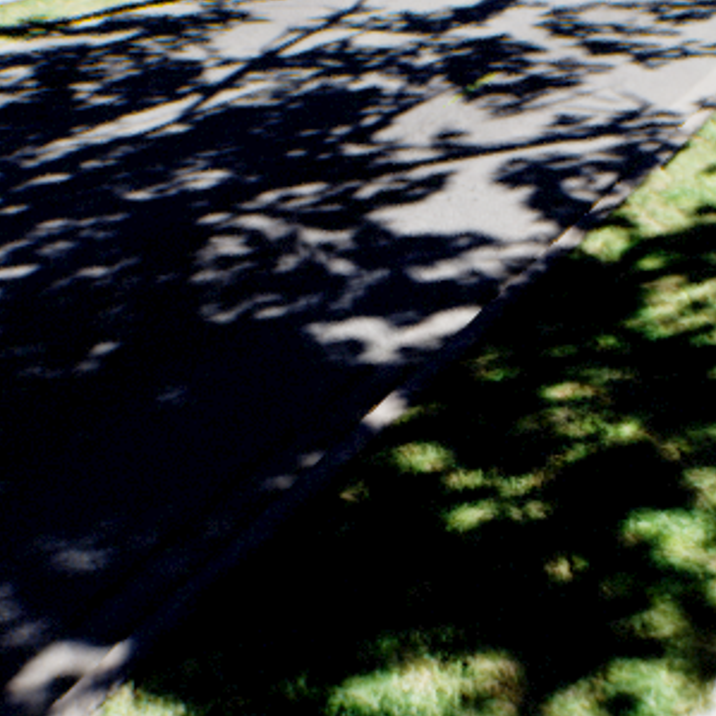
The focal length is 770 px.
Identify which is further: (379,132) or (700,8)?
(700,8)

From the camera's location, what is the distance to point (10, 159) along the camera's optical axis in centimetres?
808

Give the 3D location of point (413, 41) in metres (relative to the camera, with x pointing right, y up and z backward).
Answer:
(0.77, 3.87, -10.01)

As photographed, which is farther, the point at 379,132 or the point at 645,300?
the point at 379,132

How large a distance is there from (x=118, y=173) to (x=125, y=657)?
536 cm

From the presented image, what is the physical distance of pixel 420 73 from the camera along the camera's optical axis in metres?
9.01

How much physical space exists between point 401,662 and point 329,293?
3.02 meters

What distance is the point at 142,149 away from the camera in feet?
26.1

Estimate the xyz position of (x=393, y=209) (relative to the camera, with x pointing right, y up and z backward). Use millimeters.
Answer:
(335, 1161, -6342)

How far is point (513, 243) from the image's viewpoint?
224 inches

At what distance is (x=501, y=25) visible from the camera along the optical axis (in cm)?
1027

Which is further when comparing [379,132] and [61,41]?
[61,41]

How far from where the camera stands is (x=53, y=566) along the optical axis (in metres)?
3.74

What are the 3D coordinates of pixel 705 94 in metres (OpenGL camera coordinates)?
(3.54, 2.64, -7.66)

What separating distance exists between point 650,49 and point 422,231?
4.89 metres

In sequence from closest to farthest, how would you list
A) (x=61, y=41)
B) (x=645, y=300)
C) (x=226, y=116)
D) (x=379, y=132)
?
(x=645, y=300)
(x=379, y=132)
(x=226, y=116)
(x=61, y=41)

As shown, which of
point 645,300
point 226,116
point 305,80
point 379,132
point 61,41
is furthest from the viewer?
point 61,41

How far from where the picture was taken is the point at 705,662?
2.66 meters

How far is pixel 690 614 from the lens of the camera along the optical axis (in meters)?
2.83

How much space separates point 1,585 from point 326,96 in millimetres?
6388

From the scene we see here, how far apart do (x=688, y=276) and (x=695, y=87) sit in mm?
4002

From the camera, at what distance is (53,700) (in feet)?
10.3

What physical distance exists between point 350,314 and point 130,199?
281 cm
